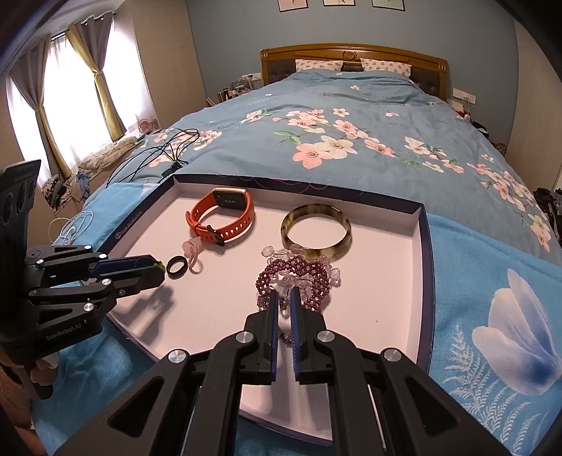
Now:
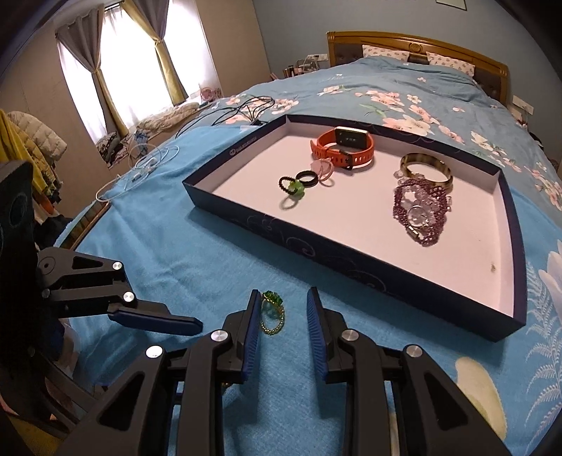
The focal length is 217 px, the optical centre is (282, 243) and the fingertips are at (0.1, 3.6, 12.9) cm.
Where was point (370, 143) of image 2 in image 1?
[246, 206]
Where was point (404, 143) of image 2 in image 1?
[292, 194]
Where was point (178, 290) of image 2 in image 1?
[91, 383]
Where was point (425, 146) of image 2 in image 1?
[318, 194]
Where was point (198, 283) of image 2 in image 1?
[101, 379]
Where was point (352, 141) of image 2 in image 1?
[231, 203]
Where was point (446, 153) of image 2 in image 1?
[344, 198]
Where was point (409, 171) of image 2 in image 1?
[288, 238]
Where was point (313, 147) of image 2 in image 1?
[187, 221]
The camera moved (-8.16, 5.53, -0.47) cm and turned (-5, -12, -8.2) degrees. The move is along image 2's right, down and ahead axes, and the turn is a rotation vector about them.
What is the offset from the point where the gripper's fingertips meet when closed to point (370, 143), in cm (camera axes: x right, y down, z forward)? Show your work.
Match in image 1: (246, 206)
Lens distortion: too large to triangulate
Depth by eye ≈ 21.0 cm
Right of the camera ≈ 9.9 cm
Down from the camera ≈ -11.1 cm
From the fingertips = (right, down, depth) - fingertips = (9.9, -11.1, 21.0) - (0.1, 3.6, 12.9) = (9.8, -14.7, 8.1) cm
Between the fingers? no
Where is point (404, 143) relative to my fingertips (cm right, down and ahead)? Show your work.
Match in image 1: (292, 194)
Lens distortion: too large to triangulate
Depth by eye ≈ 20.1 cm
Right of the camera ≈ 14.1 cm
Down from the camera ≈ -11.5 cm
From the fingertips = (right, down, depth) - fingertips = (14.1, -11.5, 20.1) - (0.1, 3.6, 12.9) = (14.0, -15.1, 7.2) cm
Between the fingers? no
